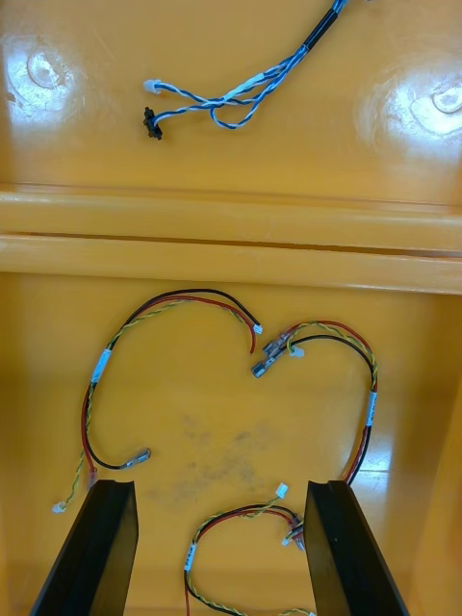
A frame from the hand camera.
Question: How far off is pixel 314,95 from pixel 276,203?
A. 264mm
B. 57mm
C. 95mm
D. 159mm
Answer: B. 57mm

Question: distance from camera to pixel 105,70?
A. 189mm
B. 103mm
Answer: A. 189mm

Question: How far into the scene is pixel 276,203, counting from the camera?
A. 328mm
B. 206mm
Answer: B. 206mm

Question: Distance from pixel 105,70 to pixel 133,359?
A. 84mm
B. 157mm
Answer: B. 157mm

Question: How much more depth does pixel 116,157 have than pixel 127,237?
A. 51mm
B. 96mm
Answer: A. 51mm

Question: What's the straight distance from pixel 165,295 over to pixel 116,157?
A. 134mm
B. 229mm
C. 79mm
Answer: C. 79mm

